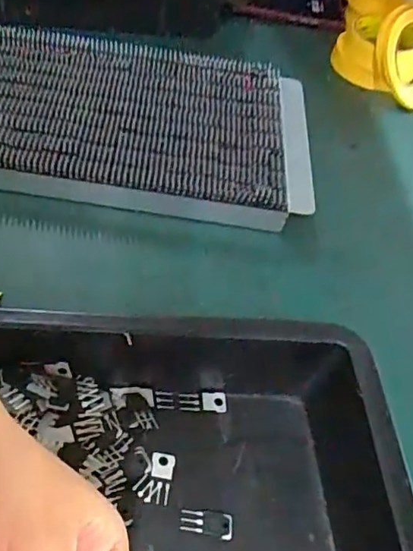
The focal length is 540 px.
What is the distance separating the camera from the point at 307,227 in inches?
21.64

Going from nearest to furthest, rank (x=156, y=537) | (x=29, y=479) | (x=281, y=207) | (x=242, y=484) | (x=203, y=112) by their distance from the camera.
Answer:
(x=29, y=479), (x=156, y=537), (x=242, y=484), (x=281, y=207), (x=203, y=112)

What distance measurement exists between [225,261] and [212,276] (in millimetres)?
19

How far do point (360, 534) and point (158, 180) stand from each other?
1.107 ft

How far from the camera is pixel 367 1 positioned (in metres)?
0.816

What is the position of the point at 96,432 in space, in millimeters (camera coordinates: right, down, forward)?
(-73, 105, 344)

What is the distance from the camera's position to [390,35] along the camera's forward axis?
71.2 cm

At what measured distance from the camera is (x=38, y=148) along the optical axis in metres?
0.504

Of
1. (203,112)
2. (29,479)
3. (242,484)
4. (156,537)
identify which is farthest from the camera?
(203,112)

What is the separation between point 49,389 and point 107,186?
23.0 cm

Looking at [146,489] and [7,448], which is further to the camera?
[146,489]

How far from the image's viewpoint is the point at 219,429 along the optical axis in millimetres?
388

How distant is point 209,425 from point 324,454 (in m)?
0.081

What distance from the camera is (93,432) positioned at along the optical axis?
343mm

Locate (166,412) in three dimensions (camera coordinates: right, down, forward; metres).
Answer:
(-0.030, 0.100, 0.383)

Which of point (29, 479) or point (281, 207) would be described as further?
point (281, 207)

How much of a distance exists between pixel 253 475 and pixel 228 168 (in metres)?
0.294

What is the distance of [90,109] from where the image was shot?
22.09 inches

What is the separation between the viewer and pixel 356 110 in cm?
71.2

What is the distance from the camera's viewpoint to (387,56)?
71.1 cm

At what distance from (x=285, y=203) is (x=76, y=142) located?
202 millimetres

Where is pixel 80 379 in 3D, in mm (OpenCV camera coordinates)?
(-86, 72, 355)
